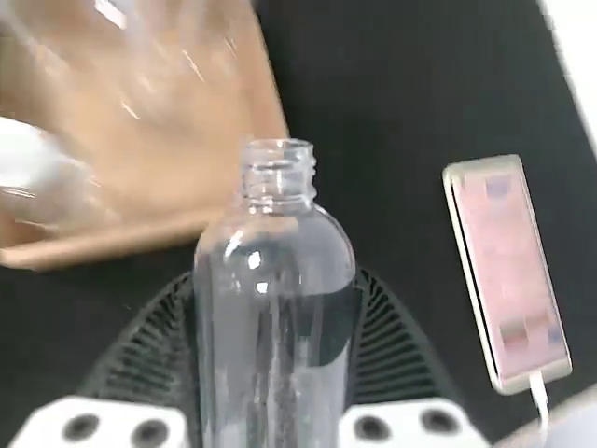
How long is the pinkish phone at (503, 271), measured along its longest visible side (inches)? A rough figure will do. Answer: 7 in
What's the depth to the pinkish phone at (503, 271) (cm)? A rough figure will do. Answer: 33 cm
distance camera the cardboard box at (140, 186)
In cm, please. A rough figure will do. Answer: 26 cm
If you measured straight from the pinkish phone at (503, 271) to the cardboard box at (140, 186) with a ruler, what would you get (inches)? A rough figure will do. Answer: 11 in
